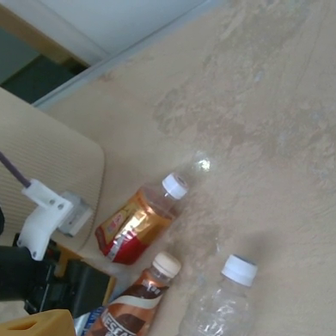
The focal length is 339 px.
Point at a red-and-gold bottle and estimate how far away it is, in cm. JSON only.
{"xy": [138, 223], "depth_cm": 39.7}
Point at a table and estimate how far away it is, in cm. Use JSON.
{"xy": [323, 130], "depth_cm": 35.1}
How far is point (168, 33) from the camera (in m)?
0.553
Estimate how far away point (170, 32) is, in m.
0.550
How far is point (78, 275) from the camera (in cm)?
34.3
